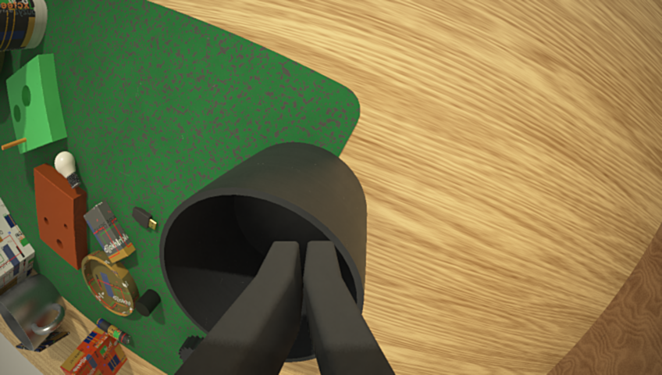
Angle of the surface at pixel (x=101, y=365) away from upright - 0 deg
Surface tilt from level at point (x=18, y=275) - 90 deg
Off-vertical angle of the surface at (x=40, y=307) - 4 deg
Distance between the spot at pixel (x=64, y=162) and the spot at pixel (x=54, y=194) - 2 inches
